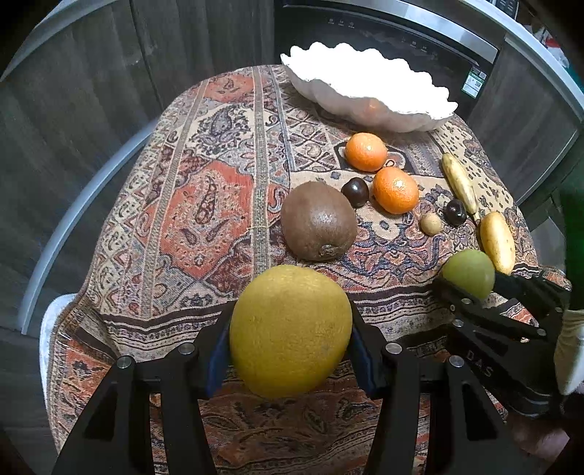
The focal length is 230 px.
1. I'd like the distance from the camera to the point at (x=100, y=240).
1. 351 mm
2. 187 mm
2
2. Is the point at (x=216, y=238) nearer the camera than the point at (x=429, y=192) is?
1. No
2. Yes
2
3. Estimate the camera's range to the point at (x=100, y=264).
1. 99 mm
2. 170 mm
2
4. How far does the camera sit from the point at (x=410, y=170)?
1. 56 mm
2. 27 mm
3. 115 mm
4. 237 mm
4
5. Looking at this photo, what's the depth of the point at (x=130, y=175)?
1. 230 mm
2. 418 mm
1
6. How much distance separates the camera from the point at (x=404, y=183)?
1. 341 mm
2. 177 mm
3. 92 mm
2
7. The point at (x=429, y=192) from the point at (x=100, y=240), distance?
1. 384 mm
2. 808 mm
3. 182 mm
1
8. Please determine how far apart the point at (x=410, y=170) and the point at (x=216, y=238) are.
1. 236 mm
2. 405 mm
1
